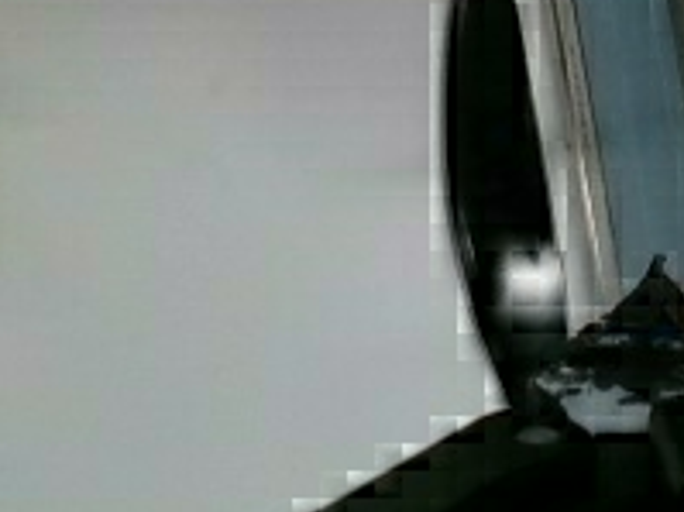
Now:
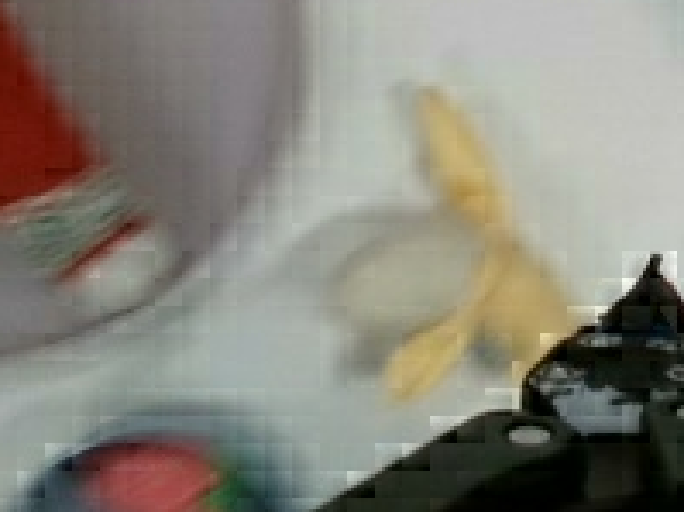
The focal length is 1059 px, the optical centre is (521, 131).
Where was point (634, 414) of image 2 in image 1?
on the gripper
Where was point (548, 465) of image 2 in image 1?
on the gripper
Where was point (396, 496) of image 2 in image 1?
on the gripper
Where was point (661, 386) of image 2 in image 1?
on the gripper
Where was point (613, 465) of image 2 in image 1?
on the gripper
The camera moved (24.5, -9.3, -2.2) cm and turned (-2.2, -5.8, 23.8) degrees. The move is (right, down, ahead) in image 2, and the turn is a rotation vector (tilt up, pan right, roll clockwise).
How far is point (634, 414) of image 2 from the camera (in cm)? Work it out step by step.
Same point in image 1: it moves with the camera, so can't triangulate
Depth ~ 11.4 cm
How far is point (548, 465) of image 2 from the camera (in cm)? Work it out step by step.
Same point in image 1: it moves with the camera, so can't triangulate
Depth ~ 10.6 cm
